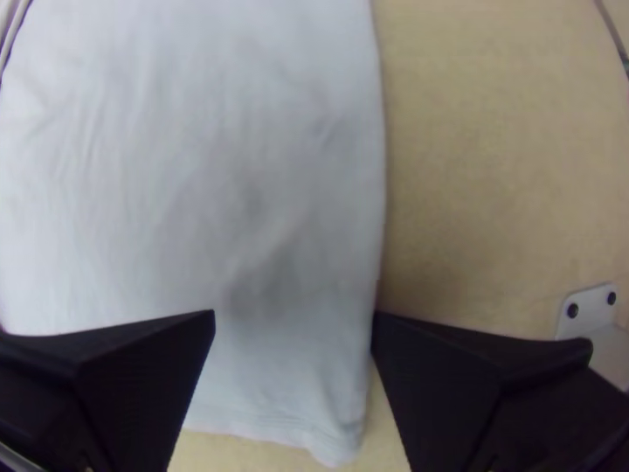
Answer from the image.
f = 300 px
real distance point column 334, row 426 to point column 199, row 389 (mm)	68
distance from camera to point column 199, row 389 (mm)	126
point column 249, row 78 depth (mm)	111
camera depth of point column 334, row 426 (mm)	123
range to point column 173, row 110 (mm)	114
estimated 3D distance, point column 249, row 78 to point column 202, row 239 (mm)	71
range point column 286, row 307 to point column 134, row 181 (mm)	88
